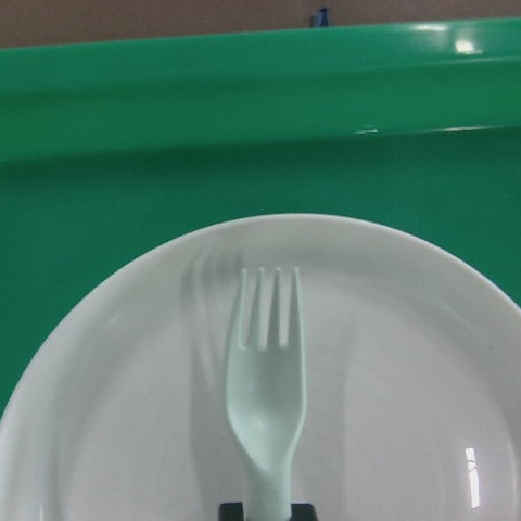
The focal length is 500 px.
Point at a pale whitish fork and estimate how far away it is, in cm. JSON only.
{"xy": [266, 371], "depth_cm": 16.5}
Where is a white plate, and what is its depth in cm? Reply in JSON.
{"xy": [442, 417], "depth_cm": 17.0}
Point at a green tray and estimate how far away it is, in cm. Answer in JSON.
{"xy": [41, 165], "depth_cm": 17.5}
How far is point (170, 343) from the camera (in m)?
0.167
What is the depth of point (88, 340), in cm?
16.0
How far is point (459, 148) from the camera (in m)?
0.181
